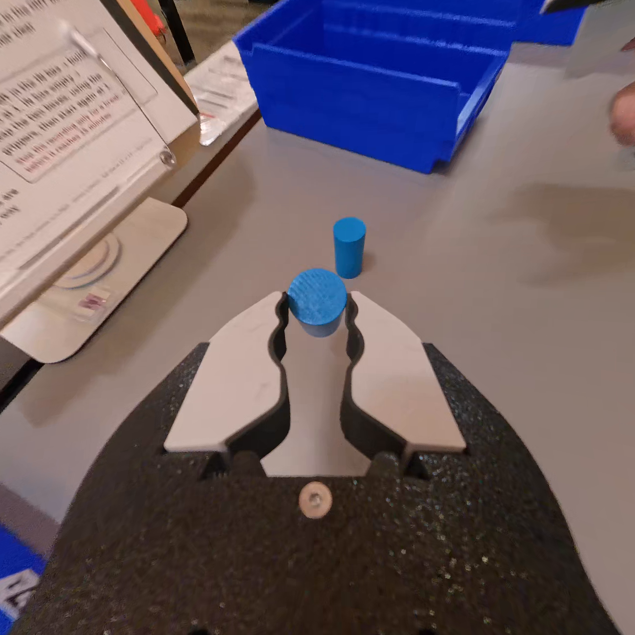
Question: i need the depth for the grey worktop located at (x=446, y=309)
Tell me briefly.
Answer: The grey worktop located at (x=446, y=309) lies at roughly 0.264 m from the camera.

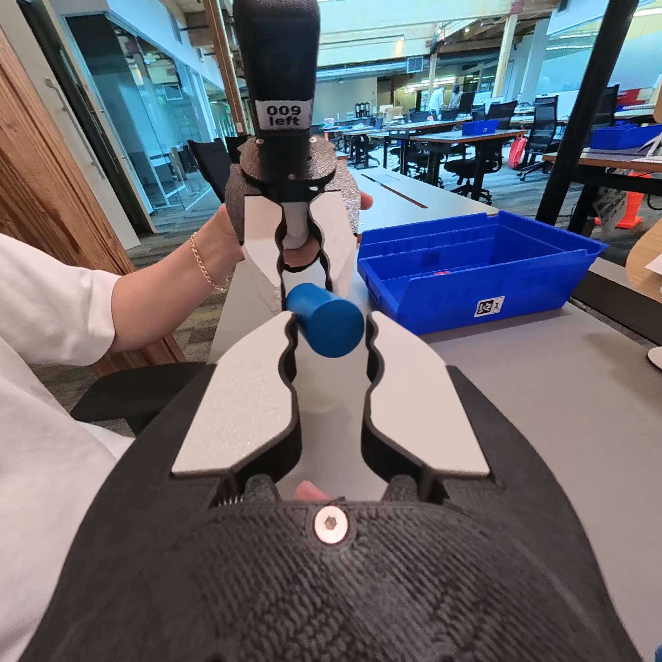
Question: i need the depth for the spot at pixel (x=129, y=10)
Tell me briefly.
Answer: The spot at pixel (x=129, y=10) lies at roughly 3.525 m from the camera.

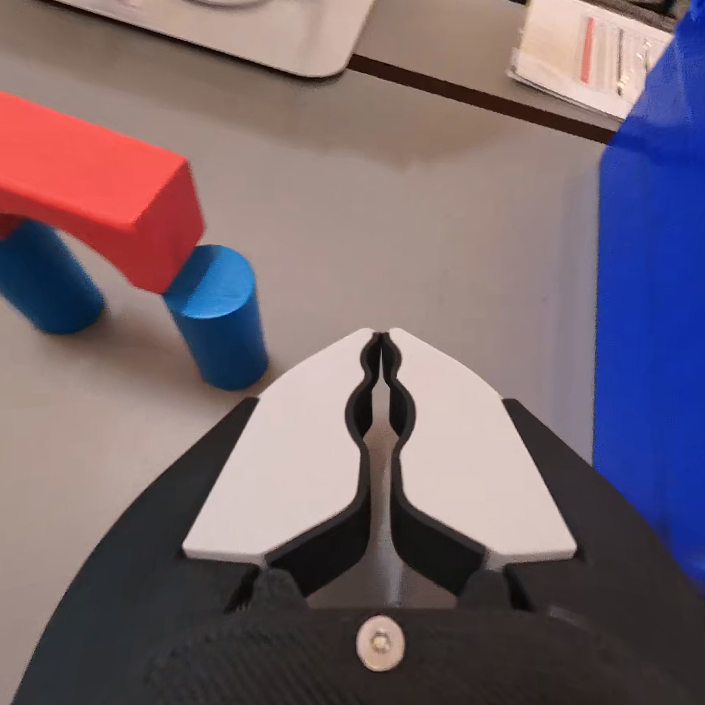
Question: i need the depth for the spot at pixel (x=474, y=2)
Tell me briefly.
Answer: The spot at pixel (x=474, y=2) lies at roughly 0.371 m from the camera.

